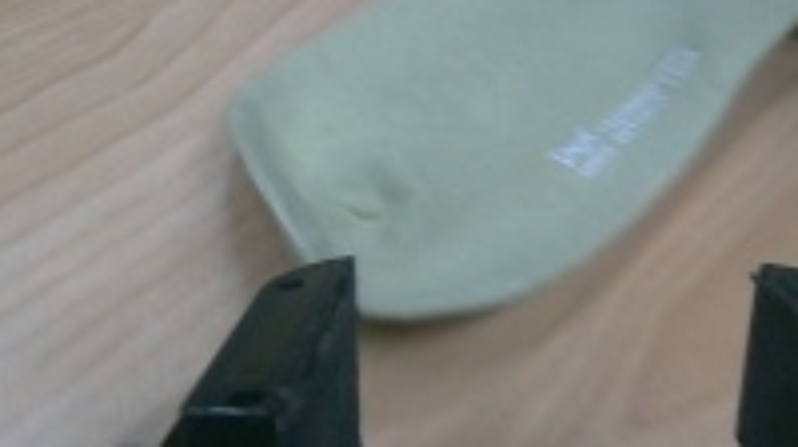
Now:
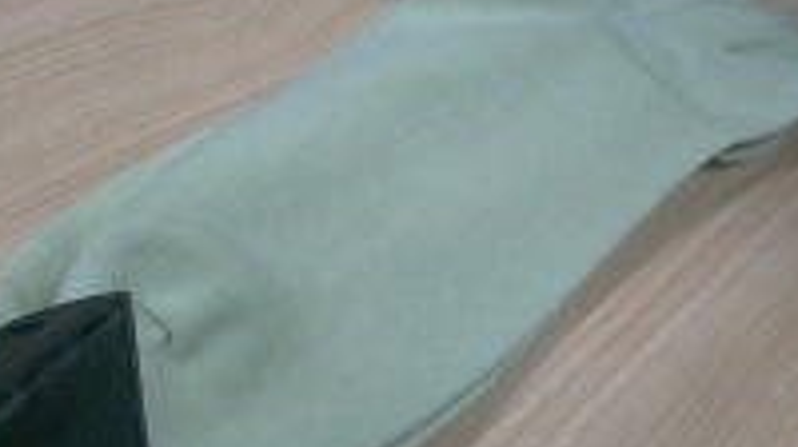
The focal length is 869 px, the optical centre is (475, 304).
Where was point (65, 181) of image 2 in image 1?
out of view
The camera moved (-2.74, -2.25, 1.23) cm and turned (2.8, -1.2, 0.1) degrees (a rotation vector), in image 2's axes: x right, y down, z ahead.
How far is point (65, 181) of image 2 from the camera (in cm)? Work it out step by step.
Same point in image 1: out of view, so can't triangulate
Depth by eye ≈ 16.4 cm
